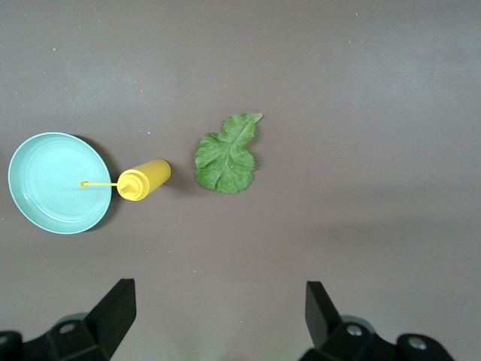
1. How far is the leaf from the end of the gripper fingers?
About 39.8 centimetres
